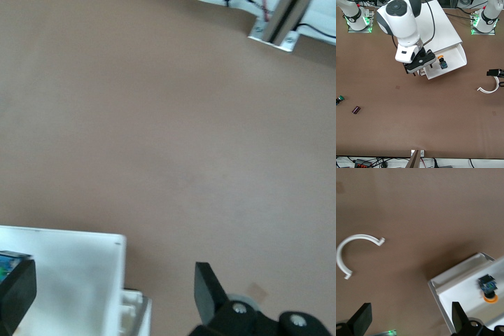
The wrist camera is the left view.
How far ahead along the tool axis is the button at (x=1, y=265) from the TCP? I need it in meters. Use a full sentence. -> Moving straight along its axis, the tool tip reaches the level of the button at (x=1, y=265) after 0.100 m.
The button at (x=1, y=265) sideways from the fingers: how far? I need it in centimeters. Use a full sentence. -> The sideways correction needed to align the end effector with the button at (x=1, y=265) is 12.2 cm to the left.
